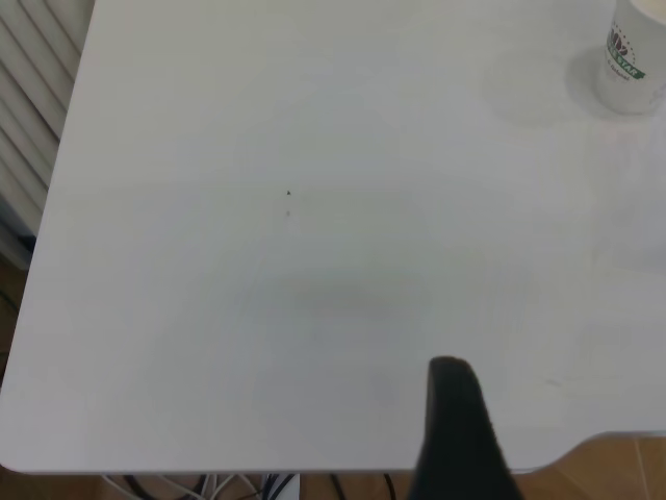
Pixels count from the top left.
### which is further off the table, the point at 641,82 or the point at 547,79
The point at 641,82

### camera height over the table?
46.8 centimetres

